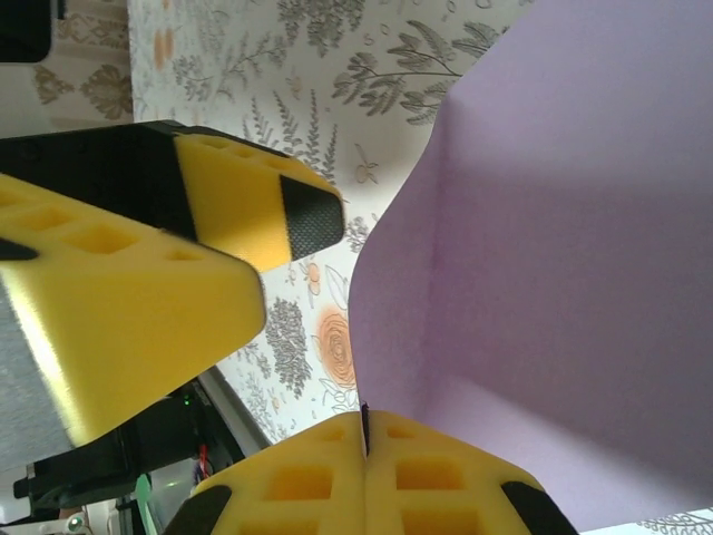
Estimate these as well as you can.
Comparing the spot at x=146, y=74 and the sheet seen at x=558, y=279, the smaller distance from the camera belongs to the sheet seen at x=558, y=279.
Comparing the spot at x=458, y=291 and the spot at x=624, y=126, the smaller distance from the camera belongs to the spot at x=624, y=126.
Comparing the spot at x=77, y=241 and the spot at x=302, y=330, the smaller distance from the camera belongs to the spot at x=77, y=241.
